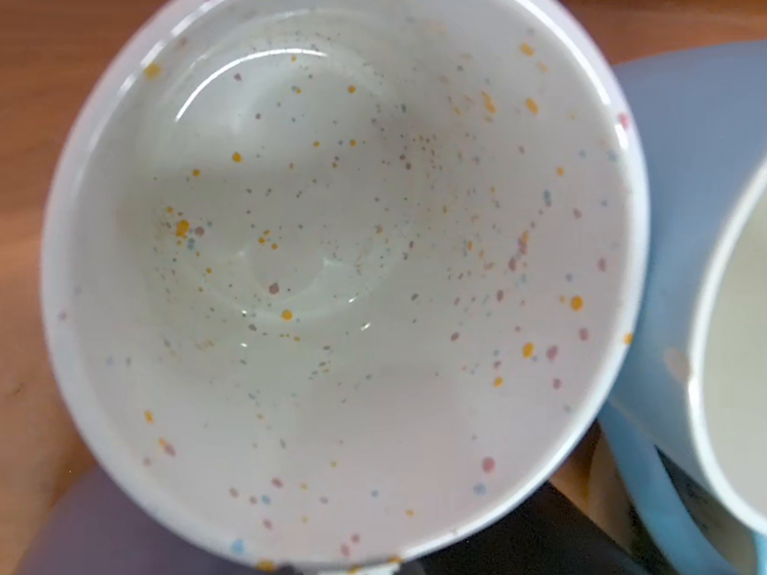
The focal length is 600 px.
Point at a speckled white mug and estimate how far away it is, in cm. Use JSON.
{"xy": [345, 231], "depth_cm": 16.6}
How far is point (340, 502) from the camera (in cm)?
10.4
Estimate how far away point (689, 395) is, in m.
0.092
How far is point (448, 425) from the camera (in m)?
0.114
